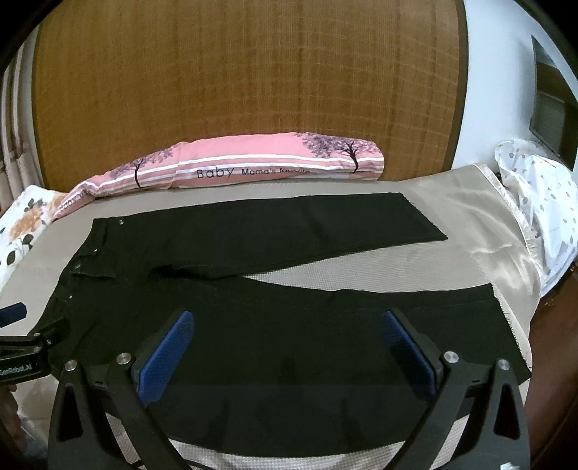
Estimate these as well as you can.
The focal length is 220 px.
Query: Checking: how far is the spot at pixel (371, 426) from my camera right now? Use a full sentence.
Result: Relative to the camera, the spot at pixel (371, 426) sits at a depth of 13.5 centimetres.
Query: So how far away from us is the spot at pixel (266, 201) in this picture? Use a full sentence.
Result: In camera coordinates, the spot at pixel (266, 201) has a depth of 45.3 centimetres.
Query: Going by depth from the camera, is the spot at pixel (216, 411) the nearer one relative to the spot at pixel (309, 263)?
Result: Yes.
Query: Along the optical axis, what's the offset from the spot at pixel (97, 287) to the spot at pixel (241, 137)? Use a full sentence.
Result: Measured from the camera, the spot at pixel (241, 137) sits behind the spot at pixel (97, 287) by 27.5 centimetres.
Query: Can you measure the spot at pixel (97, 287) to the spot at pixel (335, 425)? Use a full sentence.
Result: The straight-line distance between the spot at pixel (97, 287) and the spot at pixel (335, 425) is 36.8 centimetres.
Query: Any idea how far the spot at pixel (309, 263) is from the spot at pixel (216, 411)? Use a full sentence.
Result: The real-world distance between the spot at pixel (309, 263) and the spot at pixel (216, 411) is approximately 23.0 centimetres.
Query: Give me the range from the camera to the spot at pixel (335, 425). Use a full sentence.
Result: The spot at pixel (335, 425) appears at a camera distance of 14.3 centimetres.
